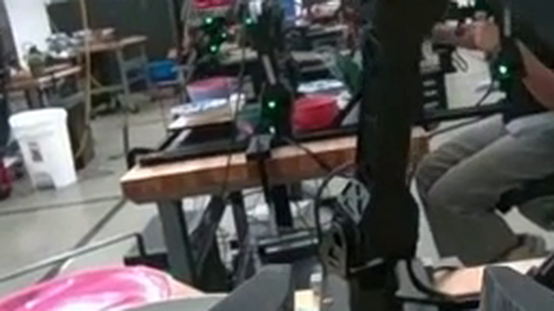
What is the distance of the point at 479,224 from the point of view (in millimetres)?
2083

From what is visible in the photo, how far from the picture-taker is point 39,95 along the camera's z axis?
5.684 metres

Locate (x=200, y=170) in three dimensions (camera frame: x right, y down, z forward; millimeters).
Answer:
(-182, 38, 1724)

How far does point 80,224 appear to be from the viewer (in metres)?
4.333

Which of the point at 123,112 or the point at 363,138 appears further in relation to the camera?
the point at 123,112

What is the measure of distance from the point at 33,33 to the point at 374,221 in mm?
5343

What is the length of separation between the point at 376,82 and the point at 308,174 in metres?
1.152

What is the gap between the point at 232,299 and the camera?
91 mm

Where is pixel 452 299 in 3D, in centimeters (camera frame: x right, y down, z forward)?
(18.6, 15.2, 71.8)

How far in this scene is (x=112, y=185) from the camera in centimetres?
509.6

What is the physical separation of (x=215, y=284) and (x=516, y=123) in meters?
1.052

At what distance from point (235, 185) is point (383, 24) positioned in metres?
1.219

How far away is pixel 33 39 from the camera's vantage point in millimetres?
5537

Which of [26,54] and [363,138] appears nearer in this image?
[363,138]

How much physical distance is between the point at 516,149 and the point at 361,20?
1.535 metres

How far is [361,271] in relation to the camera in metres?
0.690

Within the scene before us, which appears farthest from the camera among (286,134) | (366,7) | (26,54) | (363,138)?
(26,54)

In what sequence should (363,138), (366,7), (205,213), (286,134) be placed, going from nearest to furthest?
(366,7) < (363,138) < (286,134) < (205,213)

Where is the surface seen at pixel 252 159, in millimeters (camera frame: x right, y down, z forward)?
(-57, 12, 1742)

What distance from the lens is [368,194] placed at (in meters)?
0.646

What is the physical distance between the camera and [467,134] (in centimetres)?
213.7

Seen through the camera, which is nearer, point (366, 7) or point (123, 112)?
point (366, 7)

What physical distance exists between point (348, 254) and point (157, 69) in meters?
5.123
